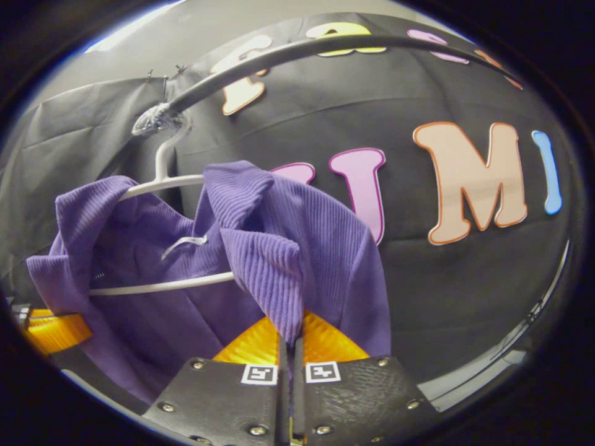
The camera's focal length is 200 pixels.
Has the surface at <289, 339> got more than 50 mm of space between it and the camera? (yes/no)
Yes
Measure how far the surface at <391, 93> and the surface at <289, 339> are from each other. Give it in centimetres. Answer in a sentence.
A straight line from the surface at <391, 93> to the surface at <289, 339> would be 52.4 cm long.
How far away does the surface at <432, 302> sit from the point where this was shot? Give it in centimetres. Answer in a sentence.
The surface at <432, 302> is at a depth of 40.5 cm.
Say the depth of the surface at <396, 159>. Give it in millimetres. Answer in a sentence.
Along the camera's viewing axis, the surface at <396, 159> is 371 mm out.
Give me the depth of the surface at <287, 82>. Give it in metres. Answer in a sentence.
Relative to the camera, the surface at <287, 82> sits at a depth of 0.413 m.
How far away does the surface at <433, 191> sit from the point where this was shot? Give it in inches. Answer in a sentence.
The surface at <433, 191> has a depth from the camera of 13.9 in.
